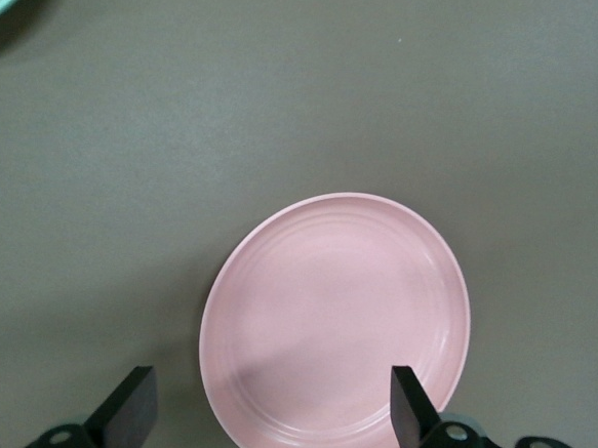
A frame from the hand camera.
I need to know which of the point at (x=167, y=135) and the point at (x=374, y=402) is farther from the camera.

The point at (x=374, y=402).

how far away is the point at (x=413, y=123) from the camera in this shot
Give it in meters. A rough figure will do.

~0.31 metres.

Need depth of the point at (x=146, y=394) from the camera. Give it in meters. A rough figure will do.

~0.14 metres.

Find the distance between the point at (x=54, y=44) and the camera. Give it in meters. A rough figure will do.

~0.24 metres.

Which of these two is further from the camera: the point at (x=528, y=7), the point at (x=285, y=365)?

The point at (x=528, y=7).

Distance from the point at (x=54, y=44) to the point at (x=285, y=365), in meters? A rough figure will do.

~0.26 metres.

